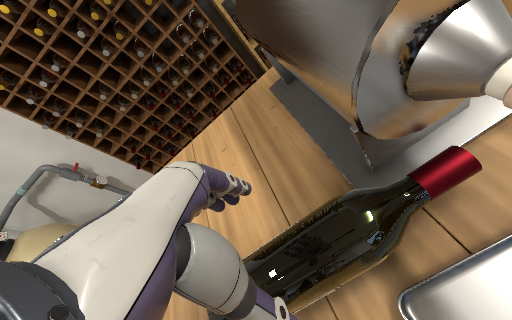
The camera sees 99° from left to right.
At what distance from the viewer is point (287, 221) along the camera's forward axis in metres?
0.31

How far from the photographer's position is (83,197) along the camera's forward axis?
209.2 centimetres

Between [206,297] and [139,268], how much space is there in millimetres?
39

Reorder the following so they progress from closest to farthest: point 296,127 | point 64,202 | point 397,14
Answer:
point 397,14
point 296,127
point 64,202

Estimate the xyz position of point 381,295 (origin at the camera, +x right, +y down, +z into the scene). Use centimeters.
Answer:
(12.5, 13.5, 21.7)

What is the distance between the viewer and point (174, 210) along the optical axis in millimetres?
95

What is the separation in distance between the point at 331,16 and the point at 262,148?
11.30 inches

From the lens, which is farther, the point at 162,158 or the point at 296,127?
the point at 162,158

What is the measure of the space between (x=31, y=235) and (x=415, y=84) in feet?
7.63

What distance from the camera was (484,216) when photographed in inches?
7.89

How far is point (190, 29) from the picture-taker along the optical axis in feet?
4.10

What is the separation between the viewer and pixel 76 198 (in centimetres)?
207.3

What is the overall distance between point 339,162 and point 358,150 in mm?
29

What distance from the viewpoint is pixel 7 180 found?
174.5cm

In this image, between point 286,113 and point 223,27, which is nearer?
point 286,113

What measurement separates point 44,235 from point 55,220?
712mm

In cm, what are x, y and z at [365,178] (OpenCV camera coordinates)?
(13.5, 2.3, 26.9)

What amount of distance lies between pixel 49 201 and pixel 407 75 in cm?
275.6

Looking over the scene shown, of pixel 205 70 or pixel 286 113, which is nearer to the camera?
pixel 286 113

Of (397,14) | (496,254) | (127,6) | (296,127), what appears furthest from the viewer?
(127,6)

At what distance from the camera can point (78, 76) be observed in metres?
1.31

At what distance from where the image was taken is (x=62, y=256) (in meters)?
0.06

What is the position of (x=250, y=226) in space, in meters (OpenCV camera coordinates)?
(-0.009, 0.106, 0.346)
